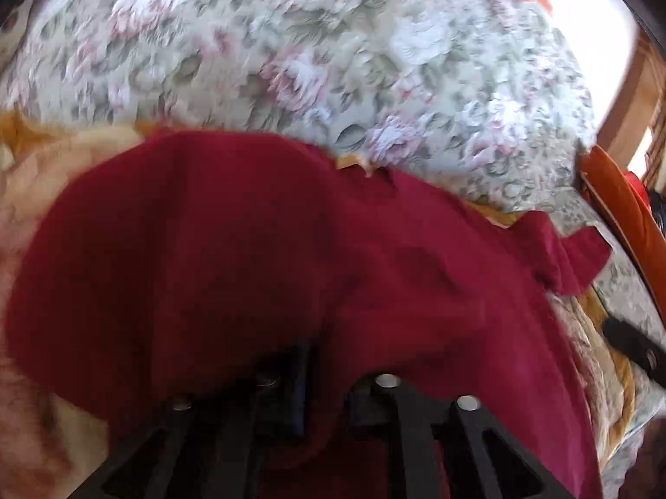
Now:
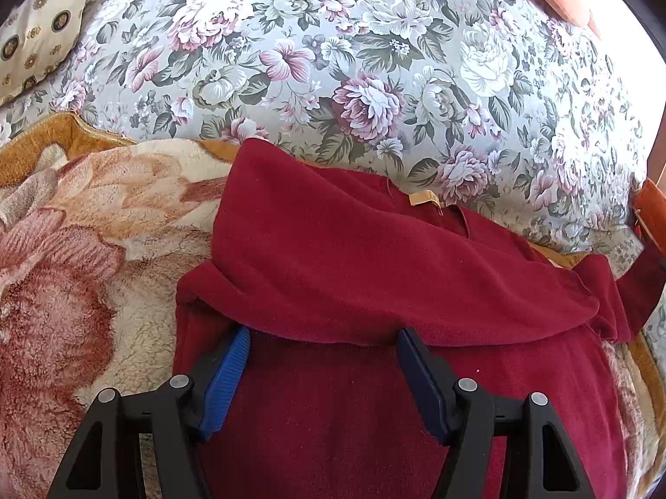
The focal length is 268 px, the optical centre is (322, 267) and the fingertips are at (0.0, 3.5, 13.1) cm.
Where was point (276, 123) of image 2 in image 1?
[206, 102]
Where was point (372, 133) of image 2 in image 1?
[298, 104]
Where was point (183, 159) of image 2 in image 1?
[120, 144]
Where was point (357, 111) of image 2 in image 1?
[283, 84]
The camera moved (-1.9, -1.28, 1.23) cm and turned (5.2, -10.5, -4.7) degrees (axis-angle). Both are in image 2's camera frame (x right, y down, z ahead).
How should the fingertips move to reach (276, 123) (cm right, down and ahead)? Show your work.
Match in image 1: (206, 102)
Lens distortion: too large to triangulate
Depth by eye ≈ 27.0 cm
Right of the camera ≈ -5.2 cm
Down from the camera ≈ -16.3 cm
From the fingertips = (right, down, depth) − fingertips = (-5.2, -16.3, 27.0) − (0.0, 3.5, 13.1) = (-5.2, -19.8, 13.9) cm
Would closing now pinch that exact spot? no
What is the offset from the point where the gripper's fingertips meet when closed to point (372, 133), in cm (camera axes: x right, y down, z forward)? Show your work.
Match in image 1: (298, 104)
Lens distortion: too large to triangulate
Depth by eye ≈ 27.6 cm
Right of the camera ≈ 5.7 cm
Down from the camera ≈ -15.3 cm
From the fingertips = (right, down, depth) − fingertips = (5.7, -15.3, 27.6) − (0.0, 3.5, 13.1) = (5.7, -18.8, 14.5) cm
Would closing now pinch that exact spot? no
